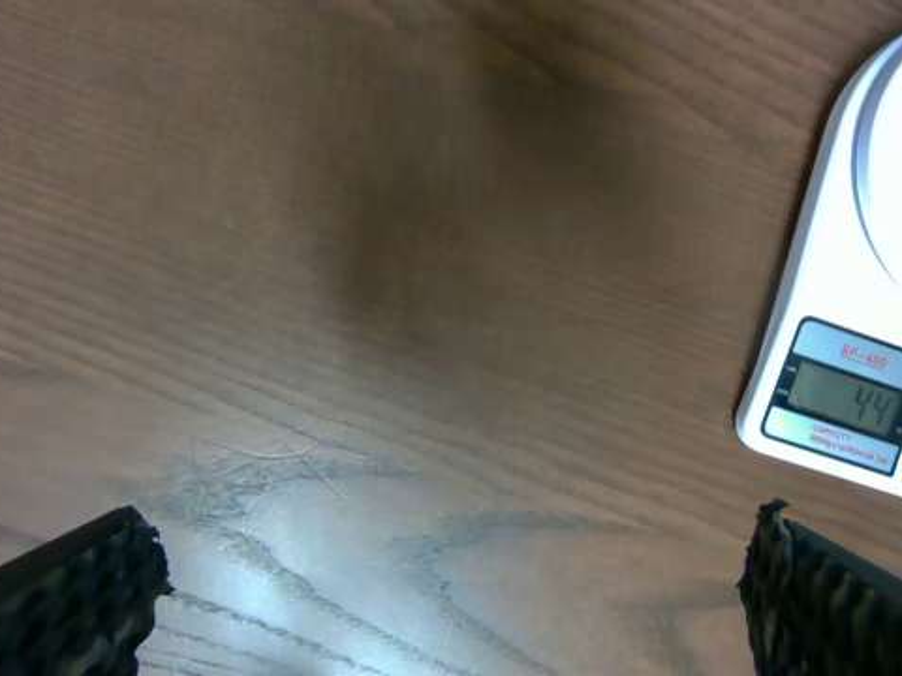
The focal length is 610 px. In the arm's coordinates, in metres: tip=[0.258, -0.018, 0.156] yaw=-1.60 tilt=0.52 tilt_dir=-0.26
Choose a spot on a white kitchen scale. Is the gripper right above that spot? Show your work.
White kitchen scale: at (901, 391)
Where the gripper would land: (403, 435)
Error right in the picture ≈ 0.216 m
Error up in the picture ≈ 0.021 m
Picture right, in the arm's axes = (cos(yaw), sin(yaw)) = (cos(-1.60), sin(-1.60)) = (-0.029, -1.000)
Picture up, in the arm's axes = (-sin(yaw), cos(yaw)) = (1.000, -0.029)
Move = error right × picture right + error up × picture up = 0.216 × (-0.029, -1.000) + 0.021 × (1.000, -0.029) = (0.015, -0.217) m
Target = tip + move = (0.258, -0.018) + (0.015, -0.217) = (0.273, -0.235) m
Distance to move = √(0.015² + (-0.217)²) = 0.218 m
Lined up (within 0.02 m)? 0.218 ≥ 0.02, so no
